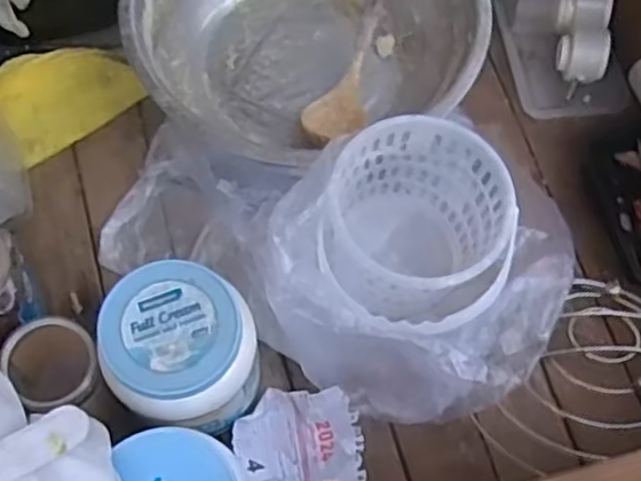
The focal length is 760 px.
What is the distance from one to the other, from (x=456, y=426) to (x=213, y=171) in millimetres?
360

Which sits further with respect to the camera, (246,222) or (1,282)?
(246,222)

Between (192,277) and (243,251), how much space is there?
137 millimetres

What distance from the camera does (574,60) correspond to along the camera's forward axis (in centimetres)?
90.9

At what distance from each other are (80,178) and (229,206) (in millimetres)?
189

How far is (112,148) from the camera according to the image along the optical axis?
2.881 ft

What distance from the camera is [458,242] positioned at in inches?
32.41

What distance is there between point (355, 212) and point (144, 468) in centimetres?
36.1

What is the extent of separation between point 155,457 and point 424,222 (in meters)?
0.40

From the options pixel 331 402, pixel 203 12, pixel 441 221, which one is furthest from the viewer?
pixel 203 12

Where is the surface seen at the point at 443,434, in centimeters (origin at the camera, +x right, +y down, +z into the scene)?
(12.2, 19.4, 75.0)

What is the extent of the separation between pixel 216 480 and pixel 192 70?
514 millimetres

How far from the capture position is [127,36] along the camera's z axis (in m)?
0.81

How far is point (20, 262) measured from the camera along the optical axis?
69.7 centimetres

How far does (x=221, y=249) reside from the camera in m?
0.82

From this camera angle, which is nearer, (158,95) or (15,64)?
(158,95)

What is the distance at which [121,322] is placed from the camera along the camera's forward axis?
0.63 m

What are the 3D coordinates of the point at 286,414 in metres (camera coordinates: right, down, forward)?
(-0.034, 0.173, 0.745)

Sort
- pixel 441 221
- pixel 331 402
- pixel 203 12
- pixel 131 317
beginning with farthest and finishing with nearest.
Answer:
pixel 203 12 → pixel 441 221 → pixel 331 402 → pixel 131 317

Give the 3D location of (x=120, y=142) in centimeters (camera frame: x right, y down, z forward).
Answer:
(-23.1, -11.1, 88.3)

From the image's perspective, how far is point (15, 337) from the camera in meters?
0.66

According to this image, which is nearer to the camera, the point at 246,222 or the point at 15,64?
the point at 246,222

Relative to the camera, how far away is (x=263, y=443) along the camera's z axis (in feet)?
2.40
